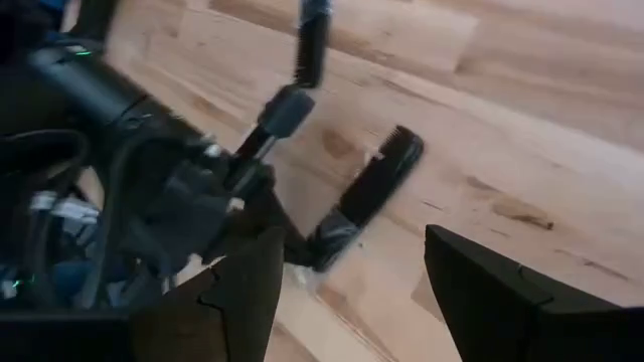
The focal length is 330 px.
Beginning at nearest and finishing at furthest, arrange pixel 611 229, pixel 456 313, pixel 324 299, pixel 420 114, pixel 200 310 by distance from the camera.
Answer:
pixel 200 310
pixel 456 313
pixel 611 229
pixel 420 114
pixel 324 299

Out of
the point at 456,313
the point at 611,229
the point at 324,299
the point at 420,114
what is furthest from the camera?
the point at 324,299

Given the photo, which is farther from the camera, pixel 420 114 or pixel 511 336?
pixel 420 114

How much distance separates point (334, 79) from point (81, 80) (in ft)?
0.539

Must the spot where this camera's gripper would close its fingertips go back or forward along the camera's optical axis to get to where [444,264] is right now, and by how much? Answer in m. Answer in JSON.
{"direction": "back", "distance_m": 0.018}

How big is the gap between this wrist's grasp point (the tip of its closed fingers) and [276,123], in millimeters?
122

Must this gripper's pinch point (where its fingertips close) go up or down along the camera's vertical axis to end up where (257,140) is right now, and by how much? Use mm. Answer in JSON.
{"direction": "up", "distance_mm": 46}

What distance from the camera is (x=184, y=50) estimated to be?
14.61 inches

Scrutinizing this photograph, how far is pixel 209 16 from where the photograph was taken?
13.69 inches

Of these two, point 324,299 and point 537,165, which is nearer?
point 537,165

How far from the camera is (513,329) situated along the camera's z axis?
64 millimetres

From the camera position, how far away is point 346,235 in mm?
243

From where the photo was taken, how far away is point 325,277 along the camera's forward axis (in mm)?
254

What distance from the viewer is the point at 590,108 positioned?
0.168m

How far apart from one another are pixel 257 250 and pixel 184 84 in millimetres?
344

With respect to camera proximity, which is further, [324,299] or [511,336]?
[324,299]

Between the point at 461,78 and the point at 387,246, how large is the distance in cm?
12.0

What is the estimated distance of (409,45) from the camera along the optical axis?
22.3 cm

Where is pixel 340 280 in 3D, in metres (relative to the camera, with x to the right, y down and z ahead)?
(0.010, 0.075, 0.246)

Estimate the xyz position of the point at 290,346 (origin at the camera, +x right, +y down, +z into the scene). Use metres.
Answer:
(-0.031, 0.138, 0.271)

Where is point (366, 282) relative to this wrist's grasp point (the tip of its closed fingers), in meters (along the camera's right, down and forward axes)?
(0.018, 0.054, 0.126)

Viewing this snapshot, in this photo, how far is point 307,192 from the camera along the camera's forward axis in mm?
267

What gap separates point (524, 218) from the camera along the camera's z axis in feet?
0.598

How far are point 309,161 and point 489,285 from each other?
8.11 inches

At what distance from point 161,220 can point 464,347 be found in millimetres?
157

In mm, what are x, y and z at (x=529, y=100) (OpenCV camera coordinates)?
(114, -46, 183)

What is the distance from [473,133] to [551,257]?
3.21 inches
